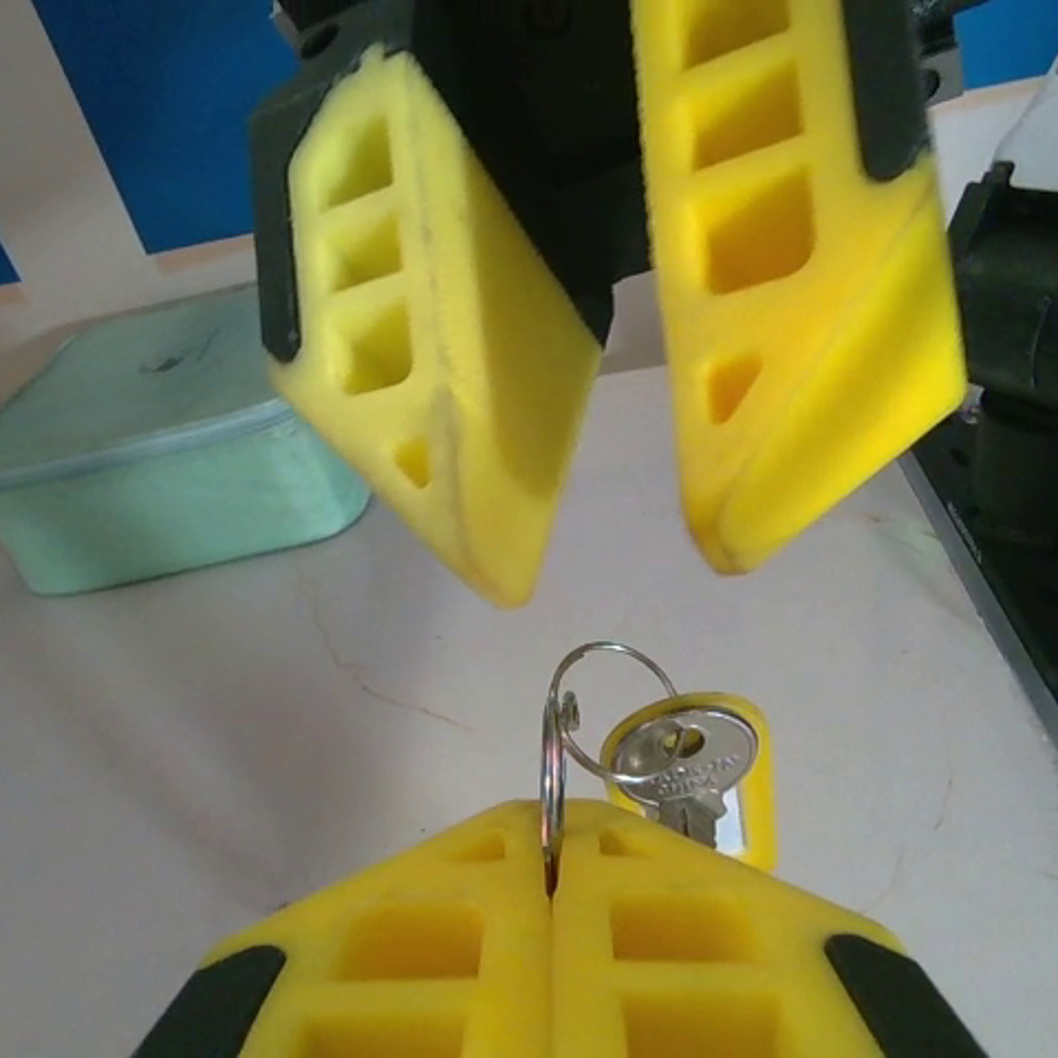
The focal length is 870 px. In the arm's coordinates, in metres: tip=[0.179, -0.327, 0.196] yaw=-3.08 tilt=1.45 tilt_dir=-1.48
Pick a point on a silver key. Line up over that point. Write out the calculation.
Silver key: at (719, 743)
Spot straight below the gripper: below the image
Gap right in the image ≈ 0.020 m
Gap up in the image ≈ 0.012 m
Image right, in the arm's axes = (cos(yaw), sin(yaw)) = (cos(-3.08), sin(-3.08)) = (-0.998, -0.062)
Image up, in the arm's axes = (-sin(yaw), cos(yaw)) = (0.062, -0.998)
Move = gap right × image right + gap up × image up = 0.020 × (-0.998, -0.062) + 0.012 × (0.062, -0.998) = (-0.019, -0.013) m
Target = tip + move = (0.179, -0.327) + (-0.019, -0.013) = (0.160, -0.340) m
Length of the move = √((-0.019)² + (-0.013)²) = 0.023 m
Lined up to begin with (within 0.02 m)? 0.023 ≥ 0.02, so no
